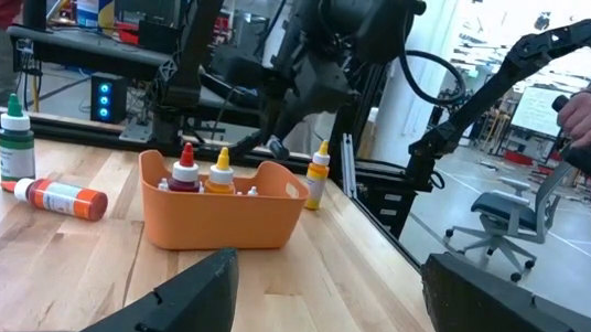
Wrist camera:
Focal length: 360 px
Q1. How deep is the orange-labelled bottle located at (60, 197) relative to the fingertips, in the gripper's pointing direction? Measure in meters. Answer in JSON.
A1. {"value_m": 0.304}

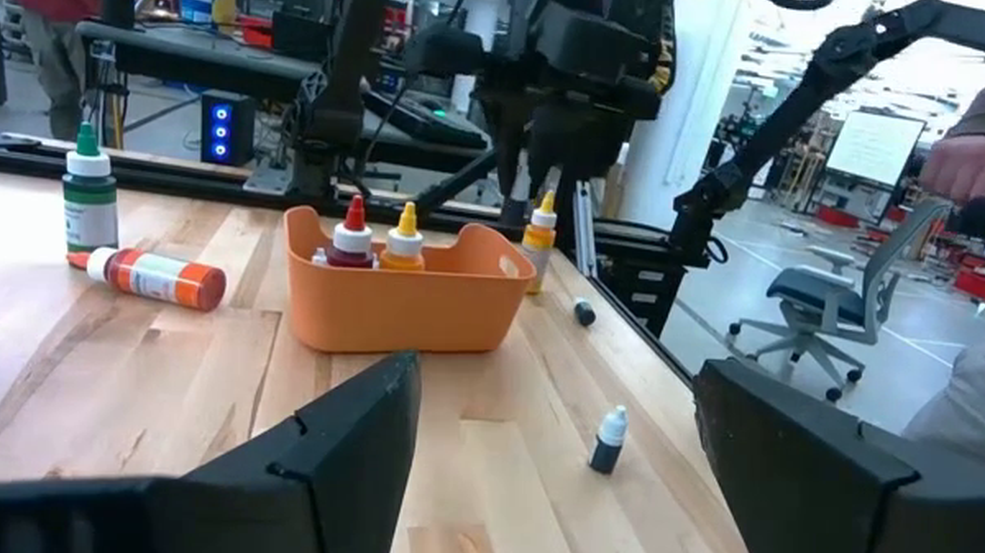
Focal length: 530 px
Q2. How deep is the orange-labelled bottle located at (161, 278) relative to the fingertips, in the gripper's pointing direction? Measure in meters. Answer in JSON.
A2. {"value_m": 0.304}

